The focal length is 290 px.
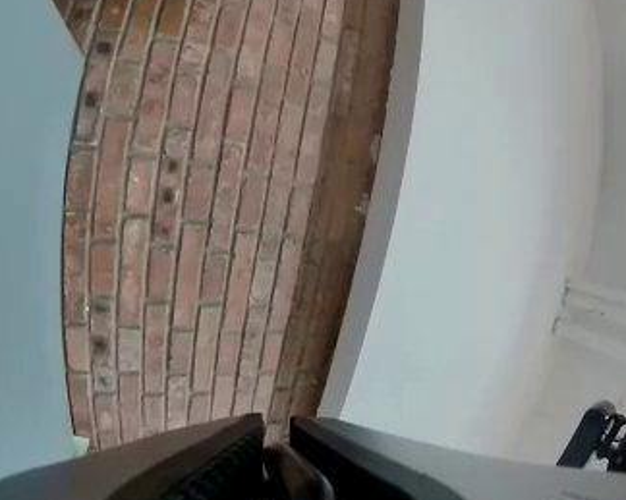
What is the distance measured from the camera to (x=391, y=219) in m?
0.647

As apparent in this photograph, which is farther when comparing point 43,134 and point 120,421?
point 120,421

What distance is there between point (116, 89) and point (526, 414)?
89.16 inches

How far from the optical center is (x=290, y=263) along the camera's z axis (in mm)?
696

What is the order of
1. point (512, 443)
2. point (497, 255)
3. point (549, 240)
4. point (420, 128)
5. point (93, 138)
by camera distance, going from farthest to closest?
point (512, 443)
point (549, 240)
point (497, 255)
point (420, 128)
point (93, 138)

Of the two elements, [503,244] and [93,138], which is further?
[503,244]

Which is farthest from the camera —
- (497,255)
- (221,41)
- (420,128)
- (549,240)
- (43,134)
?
(549,240)

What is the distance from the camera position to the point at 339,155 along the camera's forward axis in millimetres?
707

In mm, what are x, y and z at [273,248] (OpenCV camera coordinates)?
(-91, -5, 668)

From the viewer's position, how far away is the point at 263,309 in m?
0.684

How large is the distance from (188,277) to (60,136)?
374mm

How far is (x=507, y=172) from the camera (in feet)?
2.617

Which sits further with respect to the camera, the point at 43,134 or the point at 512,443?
the point at 512,443

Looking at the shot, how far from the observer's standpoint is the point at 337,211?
0.730m

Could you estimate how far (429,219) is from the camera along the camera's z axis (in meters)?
0.678

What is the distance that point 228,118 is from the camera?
572 mm

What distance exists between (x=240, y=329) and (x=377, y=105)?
668mm

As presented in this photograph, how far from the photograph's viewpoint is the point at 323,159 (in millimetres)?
690

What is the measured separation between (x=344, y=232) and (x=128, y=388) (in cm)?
66.0

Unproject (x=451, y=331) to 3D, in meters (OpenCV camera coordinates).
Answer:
(0.402, 0.227, 0.794)

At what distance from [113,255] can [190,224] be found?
172 mm

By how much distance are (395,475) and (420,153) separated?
2.212 ft

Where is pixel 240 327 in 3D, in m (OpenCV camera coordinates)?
(-0.172, 0.185, 0.664)
